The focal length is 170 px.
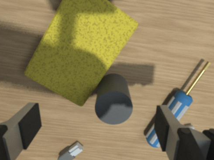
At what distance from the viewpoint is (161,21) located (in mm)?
175

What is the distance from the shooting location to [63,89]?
0.176 meters

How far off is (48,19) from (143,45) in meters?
0.106

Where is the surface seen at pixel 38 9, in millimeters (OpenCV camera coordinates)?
(-70, -74, 174)

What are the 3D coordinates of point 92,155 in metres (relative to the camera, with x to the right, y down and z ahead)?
(-0.020, 0.107, 0.239)

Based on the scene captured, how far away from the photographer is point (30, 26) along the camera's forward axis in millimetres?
181

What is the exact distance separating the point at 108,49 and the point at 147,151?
0.529 feet

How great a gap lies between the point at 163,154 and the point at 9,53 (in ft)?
0.782

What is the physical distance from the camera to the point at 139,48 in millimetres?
185

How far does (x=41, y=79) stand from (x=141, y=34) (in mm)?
116

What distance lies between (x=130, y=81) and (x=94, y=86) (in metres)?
0.048

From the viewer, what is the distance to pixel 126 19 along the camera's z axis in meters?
0.151

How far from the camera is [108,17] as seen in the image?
15.0 centimetres

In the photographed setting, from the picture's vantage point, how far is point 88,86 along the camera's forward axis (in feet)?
0.572

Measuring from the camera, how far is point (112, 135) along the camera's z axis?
0.226m

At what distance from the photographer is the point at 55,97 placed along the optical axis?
0.686ft

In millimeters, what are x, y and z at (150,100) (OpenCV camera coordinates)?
(55, 26, 207)
